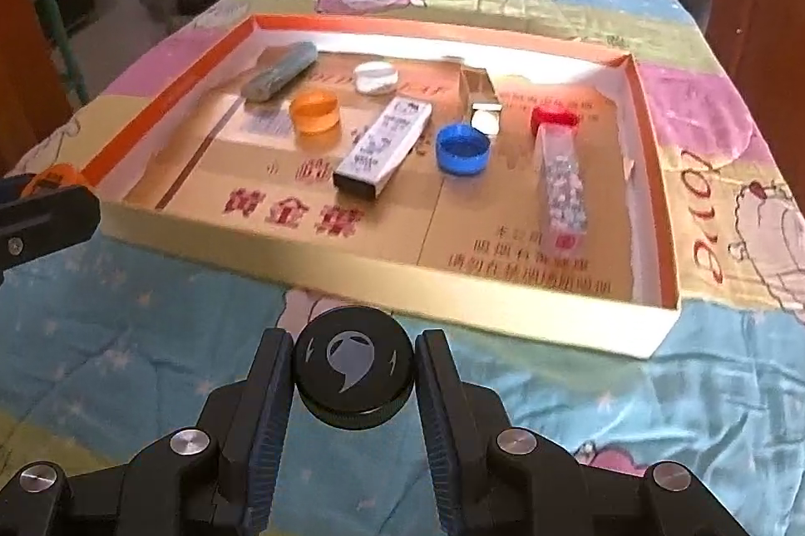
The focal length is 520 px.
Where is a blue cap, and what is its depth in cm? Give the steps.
Position in the image: (461, 149)
Edges: (435, 149), (490, 149)
Span in pixels = 490 - 435 = 55 px
Real span: about 3.1 cm
Distance = focal length * real span / span in pixels = 520 * 3.1 / 55 = 29.3 cm
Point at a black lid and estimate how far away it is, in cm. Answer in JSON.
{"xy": [351, 356], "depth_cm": 11.8}
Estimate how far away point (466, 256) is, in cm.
23.6
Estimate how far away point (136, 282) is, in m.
0.24
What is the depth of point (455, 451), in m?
0.08
